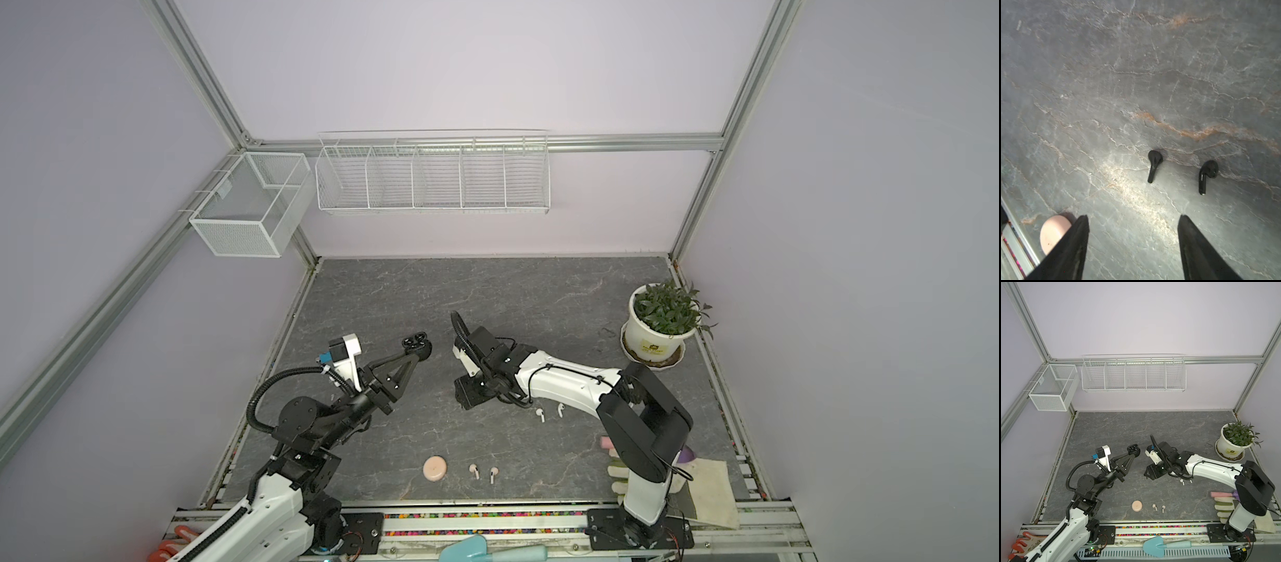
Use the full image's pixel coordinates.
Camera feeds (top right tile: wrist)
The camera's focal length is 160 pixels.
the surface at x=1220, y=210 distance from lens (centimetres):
15.2
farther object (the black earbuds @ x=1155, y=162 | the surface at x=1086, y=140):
surface at x=1086, y=140
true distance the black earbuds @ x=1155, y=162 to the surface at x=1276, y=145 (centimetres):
10.3
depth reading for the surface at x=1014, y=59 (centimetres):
25.5
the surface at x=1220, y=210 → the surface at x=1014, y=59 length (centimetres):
36.4
